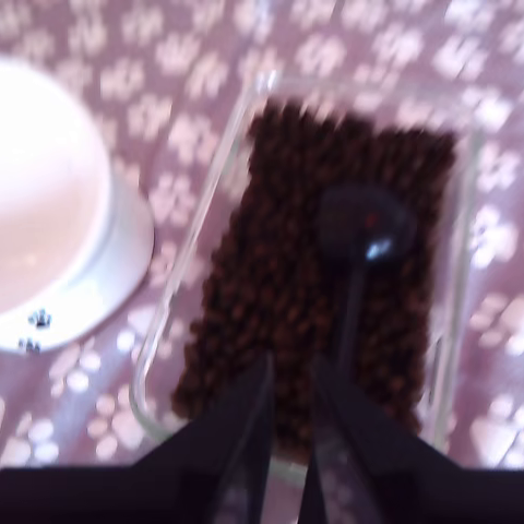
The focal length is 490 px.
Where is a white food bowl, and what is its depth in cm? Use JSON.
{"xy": [43, 239], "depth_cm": 23.5}
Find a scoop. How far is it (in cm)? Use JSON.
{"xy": [366, 228], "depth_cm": 21.0}
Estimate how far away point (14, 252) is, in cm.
24.0
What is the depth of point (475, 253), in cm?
26.4
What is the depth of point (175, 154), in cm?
31.2
